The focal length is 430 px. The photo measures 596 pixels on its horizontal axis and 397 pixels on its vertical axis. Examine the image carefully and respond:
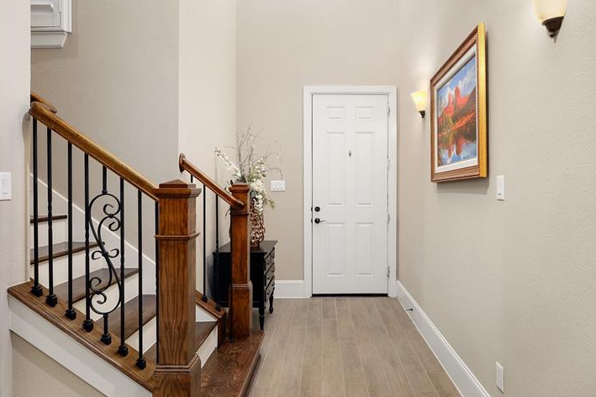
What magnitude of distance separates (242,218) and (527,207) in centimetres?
201

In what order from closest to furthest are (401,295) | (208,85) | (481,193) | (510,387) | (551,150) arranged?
(551,150) < (510,387) < (481,193) < (208,85) < (401,295)

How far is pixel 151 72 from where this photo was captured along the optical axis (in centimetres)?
296

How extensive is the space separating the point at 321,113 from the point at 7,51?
331 centimetres

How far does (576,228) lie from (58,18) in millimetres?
3211

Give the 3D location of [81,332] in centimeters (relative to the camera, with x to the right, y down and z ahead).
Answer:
(-91, 57, 191)

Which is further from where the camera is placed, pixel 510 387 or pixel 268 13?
pixel 268 13

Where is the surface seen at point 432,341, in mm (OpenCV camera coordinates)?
(1019, 1077, 3198)

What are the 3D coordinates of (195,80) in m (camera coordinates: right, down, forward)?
(-0.78, -0.91, 3.34)

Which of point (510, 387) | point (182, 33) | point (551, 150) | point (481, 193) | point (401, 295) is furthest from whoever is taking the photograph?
point (401, 295)

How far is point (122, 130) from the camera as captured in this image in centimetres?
299

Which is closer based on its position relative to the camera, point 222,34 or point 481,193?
point 481,193

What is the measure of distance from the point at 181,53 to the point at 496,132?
84.7 inches

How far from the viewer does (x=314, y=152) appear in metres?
4.81

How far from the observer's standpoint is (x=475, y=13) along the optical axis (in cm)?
228

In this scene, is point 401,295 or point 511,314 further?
point 401,295

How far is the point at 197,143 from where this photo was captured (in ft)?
11.3

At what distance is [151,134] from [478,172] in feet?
6.91

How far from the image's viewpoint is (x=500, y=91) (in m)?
1.96

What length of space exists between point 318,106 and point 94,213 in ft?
8.66

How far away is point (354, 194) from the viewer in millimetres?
4819

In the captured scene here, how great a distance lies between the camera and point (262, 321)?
3.65m

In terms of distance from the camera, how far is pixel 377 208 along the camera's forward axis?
4820 millimetres
